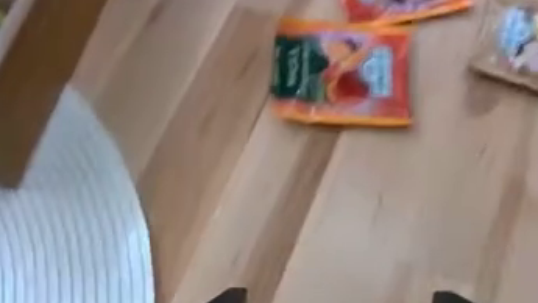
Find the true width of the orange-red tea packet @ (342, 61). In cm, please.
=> Around 7.4cm.
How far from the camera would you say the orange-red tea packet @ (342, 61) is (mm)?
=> Around 277mm.
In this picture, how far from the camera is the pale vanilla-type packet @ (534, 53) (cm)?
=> Around 27.9cm.
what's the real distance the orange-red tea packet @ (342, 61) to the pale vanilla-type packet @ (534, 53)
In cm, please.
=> Around 10.7cm.
